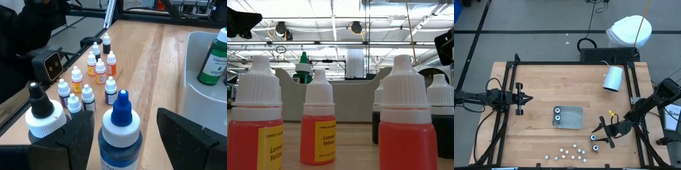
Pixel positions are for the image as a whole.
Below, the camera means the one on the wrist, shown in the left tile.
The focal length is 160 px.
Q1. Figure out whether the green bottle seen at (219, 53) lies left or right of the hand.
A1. Right.

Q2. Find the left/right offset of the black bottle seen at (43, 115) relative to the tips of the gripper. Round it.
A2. Left: 6 cm.

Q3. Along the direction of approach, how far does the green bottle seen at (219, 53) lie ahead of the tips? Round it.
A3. 15 cm.

